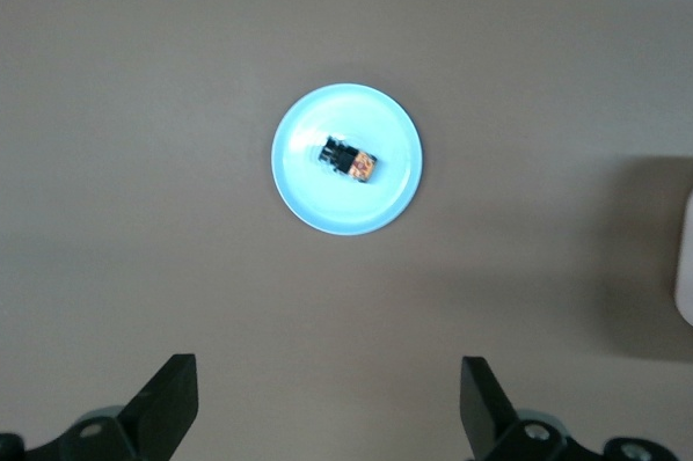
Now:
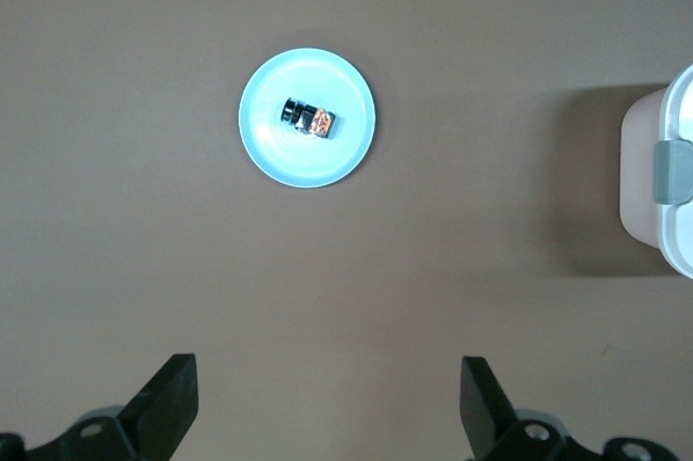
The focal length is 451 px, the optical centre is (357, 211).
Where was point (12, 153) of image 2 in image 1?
[22, 163]
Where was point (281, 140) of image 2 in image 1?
[315, 180]
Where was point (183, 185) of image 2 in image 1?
[204, 217]
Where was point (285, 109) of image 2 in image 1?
[325, 148]
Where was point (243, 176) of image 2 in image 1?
[271, 214]
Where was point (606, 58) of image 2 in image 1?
[678, 126]
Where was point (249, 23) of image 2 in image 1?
[293, 50]
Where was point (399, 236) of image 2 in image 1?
[432, 295]
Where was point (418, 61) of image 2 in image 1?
[473, 110]
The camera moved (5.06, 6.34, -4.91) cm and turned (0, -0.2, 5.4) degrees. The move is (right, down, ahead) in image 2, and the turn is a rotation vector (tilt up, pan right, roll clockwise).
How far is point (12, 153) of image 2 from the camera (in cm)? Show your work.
In image 1: (22, 163)
Lens distortion: small
Without the rotation = (22, 163) rotated by (0, 0.2, -5.4) degrees = (21, 195)
Parallax in y = 195 − 153 = 42 px
Pixels from centre = 195 − 211 = -16 px
Depth = (focal length × move down − pixels from centre × move ahead) / parallax = (451 × 6.34 − (-16) × (-4.91)) / 42 = (2859.34 − 78.56) / 42 = 2780.78 / 42 = 66.2 cm
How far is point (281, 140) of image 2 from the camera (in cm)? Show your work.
In image 1: (315, 180)
Lens distortion: small
Without the rotation = (315, 180) rotated by (0, 0.2, -5.4) degrees = (314, 184)
Parallax in y = 184 − 140 = 44 px
Pixels from centre = 184 − 211 = -27 px
Depth = (focal length × move down − pixels from centre × move ahead) / parallax = (451 × 6.34 − (-27) × (-4.91)) / 44 = (2859.34 − 132.57) / 44 = 2726.77 / 44 = 62.0 cm
